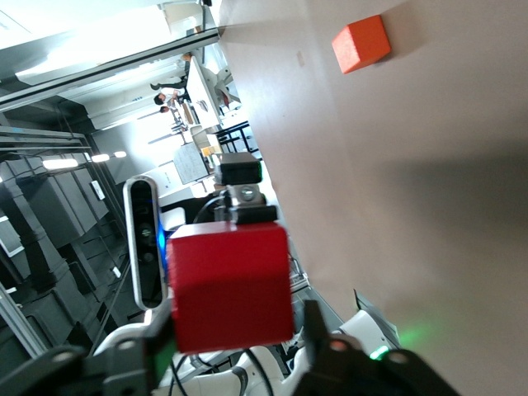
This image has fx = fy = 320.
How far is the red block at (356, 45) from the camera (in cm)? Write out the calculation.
Actual size ≈ 7.5 cm
Endpoints: (335, 53), (385, 35)
Size in pixels = √((385 − 335)² + (53 − 35)²) = 53 px
Depth = focal length × actual size ÷ size in pixels = 320 × 7.5 ÷ 53 = 45.3 cm
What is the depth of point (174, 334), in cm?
14.2
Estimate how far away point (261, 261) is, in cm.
13.1
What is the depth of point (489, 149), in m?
0.333
